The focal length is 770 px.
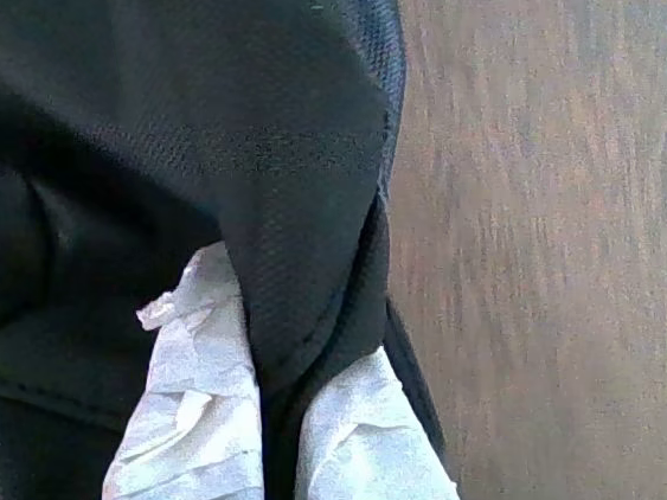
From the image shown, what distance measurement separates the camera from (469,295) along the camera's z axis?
76.2 centimetres

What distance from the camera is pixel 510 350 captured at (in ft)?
2.585

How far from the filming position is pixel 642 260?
0.875 m

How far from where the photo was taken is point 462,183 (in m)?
0.757

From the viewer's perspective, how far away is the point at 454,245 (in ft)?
2.466

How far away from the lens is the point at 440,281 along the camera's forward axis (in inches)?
29.24

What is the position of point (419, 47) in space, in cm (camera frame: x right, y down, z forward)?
(7.1, -17.7, 71.7)

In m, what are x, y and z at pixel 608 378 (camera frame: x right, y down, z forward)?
(0.276, 0.135, 0.845)

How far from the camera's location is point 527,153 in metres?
0.800

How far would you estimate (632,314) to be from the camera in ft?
2.838

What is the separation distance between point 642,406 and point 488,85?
0.379m

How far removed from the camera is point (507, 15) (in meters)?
0.765

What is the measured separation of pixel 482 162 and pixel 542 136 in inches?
3.12

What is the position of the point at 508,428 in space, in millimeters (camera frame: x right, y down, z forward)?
(167, 176, 784)
